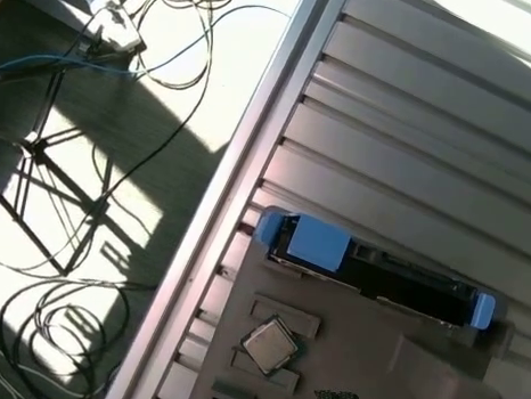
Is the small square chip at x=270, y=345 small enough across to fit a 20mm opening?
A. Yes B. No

B. No

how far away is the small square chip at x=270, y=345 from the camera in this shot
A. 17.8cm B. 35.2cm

B. 35.2cm

